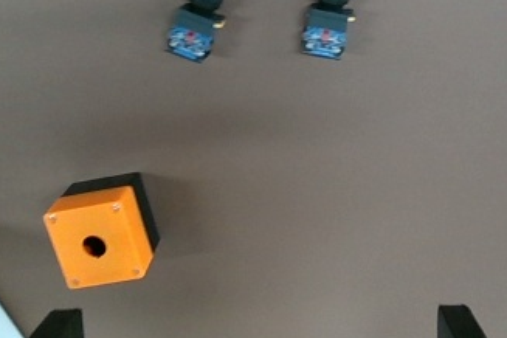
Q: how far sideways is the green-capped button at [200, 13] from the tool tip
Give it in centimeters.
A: Left 7.2 cm
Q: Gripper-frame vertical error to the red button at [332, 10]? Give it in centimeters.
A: Up 9.4 cm
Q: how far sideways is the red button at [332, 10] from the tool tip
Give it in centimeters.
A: Right 4.1 cm
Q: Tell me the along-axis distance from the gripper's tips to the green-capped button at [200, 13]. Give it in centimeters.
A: 36.3 cm
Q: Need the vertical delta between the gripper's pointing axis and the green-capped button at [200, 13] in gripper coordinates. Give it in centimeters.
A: Up 9.1 cm
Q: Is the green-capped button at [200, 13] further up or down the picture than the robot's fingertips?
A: Up
